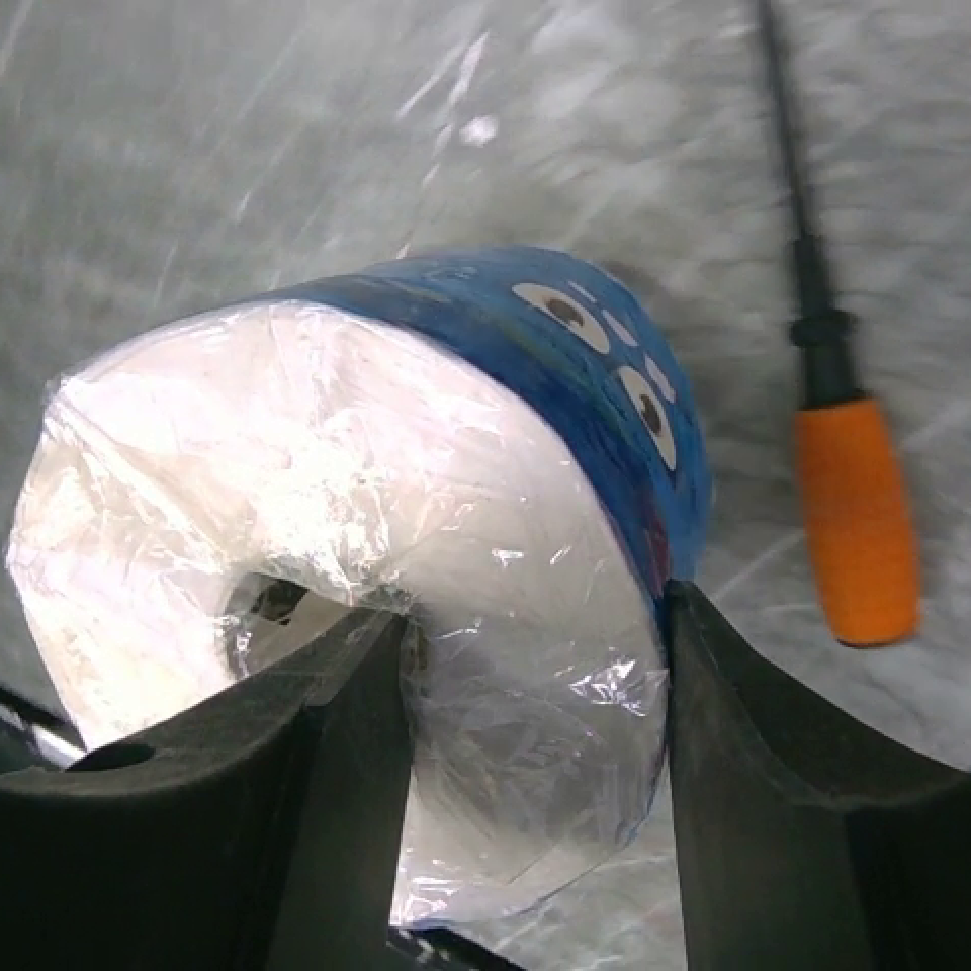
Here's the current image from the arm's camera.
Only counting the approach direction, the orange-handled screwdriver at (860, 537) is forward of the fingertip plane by 5 centimetres.
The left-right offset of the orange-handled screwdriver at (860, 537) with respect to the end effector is 8 centimetres right.
